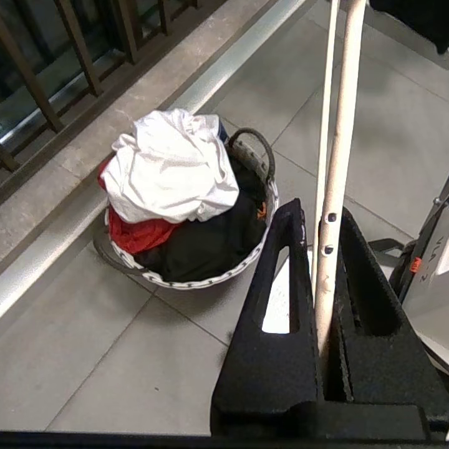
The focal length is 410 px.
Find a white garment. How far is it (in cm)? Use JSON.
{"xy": [167, 175], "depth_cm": 78.2}
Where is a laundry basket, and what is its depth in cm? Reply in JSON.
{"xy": [259, 169], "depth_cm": 94.1}
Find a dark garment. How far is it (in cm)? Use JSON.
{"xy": [439, 19], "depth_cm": 88.3}
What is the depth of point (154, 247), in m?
0.852
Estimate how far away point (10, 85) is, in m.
0.759
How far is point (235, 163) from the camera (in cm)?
92.2
